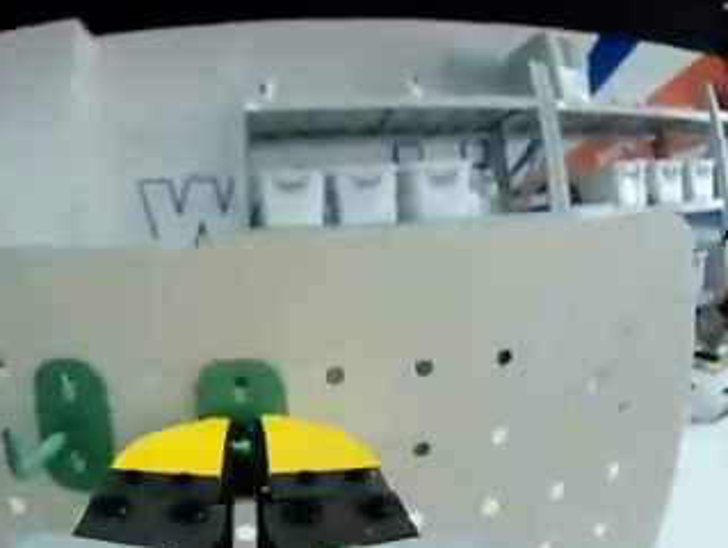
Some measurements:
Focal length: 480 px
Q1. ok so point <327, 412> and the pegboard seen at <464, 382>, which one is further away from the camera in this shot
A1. the pegboard seen at <464, 382>

